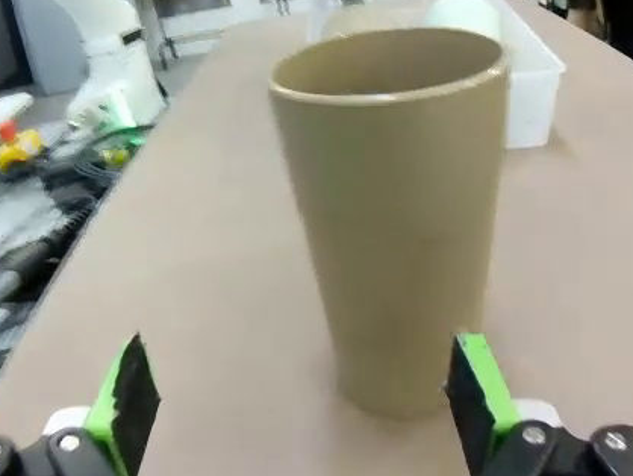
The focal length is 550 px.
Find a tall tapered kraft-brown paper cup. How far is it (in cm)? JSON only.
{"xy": [388, 115], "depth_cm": 15.5}
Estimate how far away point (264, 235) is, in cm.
39.1
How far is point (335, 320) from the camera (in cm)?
22.5
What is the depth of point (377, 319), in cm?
20.4
